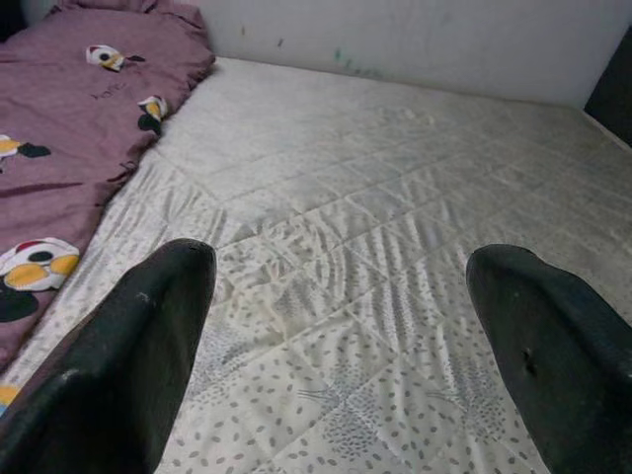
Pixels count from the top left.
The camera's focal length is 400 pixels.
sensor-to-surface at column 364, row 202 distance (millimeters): 734
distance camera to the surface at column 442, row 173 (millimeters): 866
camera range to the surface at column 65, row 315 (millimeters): 470
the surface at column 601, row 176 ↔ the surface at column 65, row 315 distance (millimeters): 1124
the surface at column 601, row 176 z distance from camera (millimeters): 970
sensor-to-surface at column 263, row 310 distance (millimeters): 511
